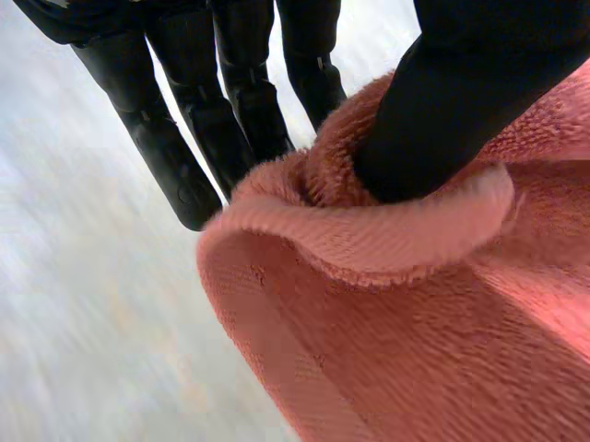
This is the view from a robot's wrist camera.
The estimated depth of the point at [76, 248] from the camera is 526 millimetres.
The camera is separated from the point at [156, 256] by 525 millimetres.
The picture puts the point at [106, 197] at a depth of 562 millimetres.
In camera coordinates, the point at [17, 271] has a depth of 509 millimetres.
